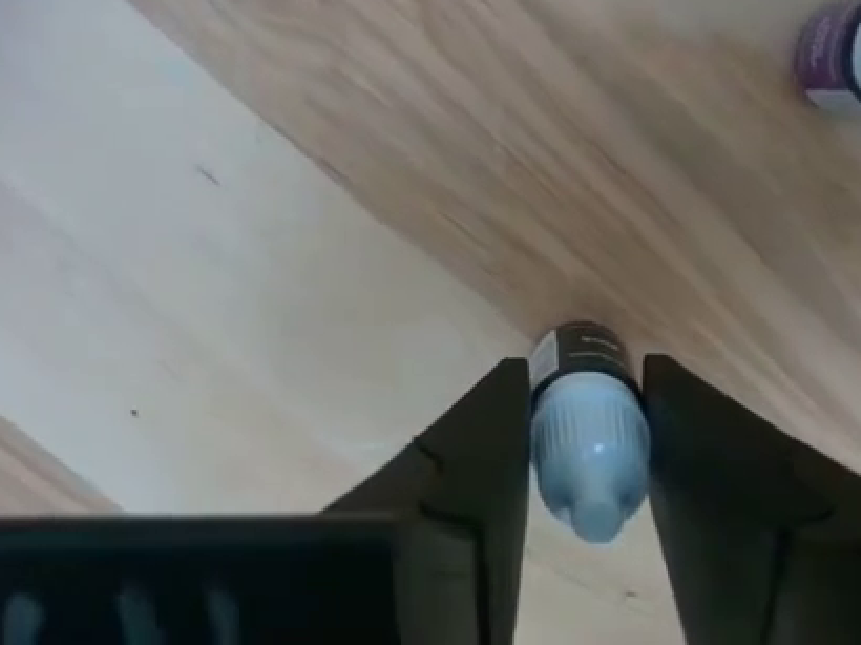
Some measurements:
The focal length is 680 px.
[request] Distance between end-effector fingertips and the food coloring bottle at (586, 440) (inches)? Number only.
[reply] 0.9
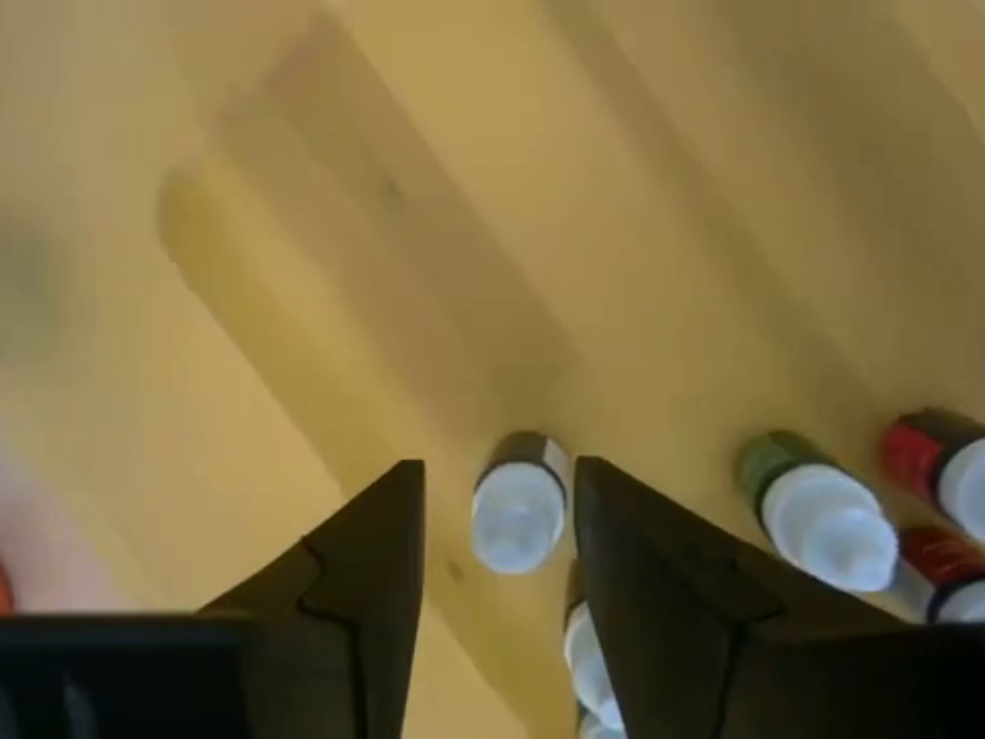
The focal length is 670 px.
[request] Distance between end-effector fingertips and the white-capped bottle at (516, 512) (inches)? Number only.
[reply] 0.5
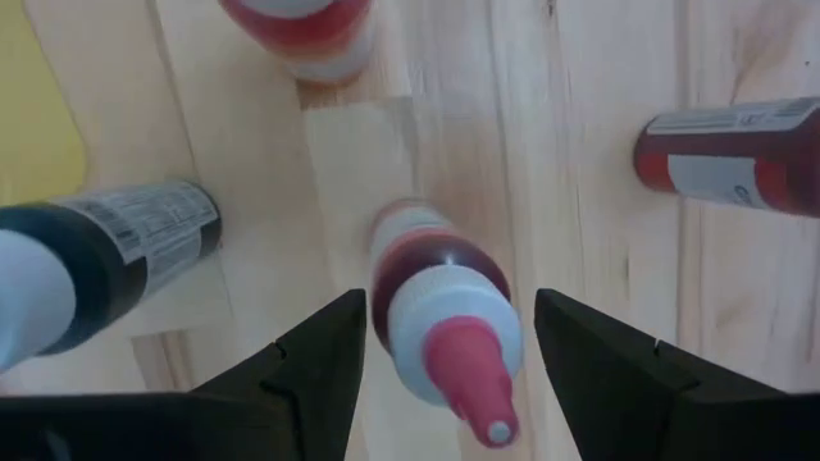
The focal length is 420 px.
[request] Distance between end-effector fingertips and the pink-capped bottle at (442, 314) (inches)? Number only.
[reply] 1.1
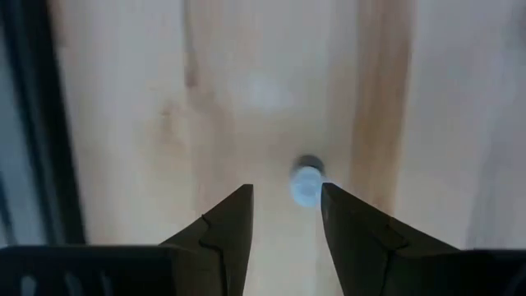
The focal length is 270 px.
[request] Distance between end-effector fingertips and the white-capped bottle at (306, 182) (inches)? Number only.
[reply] 0.9
